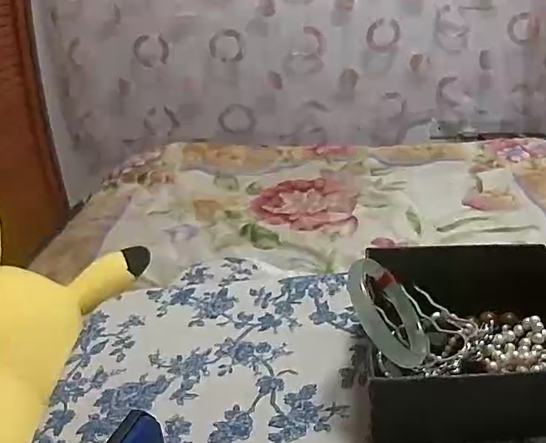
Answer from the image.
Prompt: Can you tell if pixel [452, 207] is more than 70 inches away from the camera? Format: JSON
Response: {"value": false}

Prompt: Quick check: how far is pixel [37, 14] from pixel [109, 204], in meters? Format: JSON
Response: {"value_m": 1.329}

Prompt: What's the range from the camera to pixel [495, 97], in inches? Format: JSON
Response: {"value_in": 81.9}

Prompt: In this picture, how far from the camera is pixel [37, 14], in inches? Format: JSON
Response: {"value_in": 78.1}

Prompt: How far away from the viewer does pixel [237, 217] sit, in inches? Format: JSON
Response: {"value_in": 46.1}

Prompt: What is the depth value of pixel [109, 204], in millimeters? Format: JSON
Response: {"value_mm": 1242}

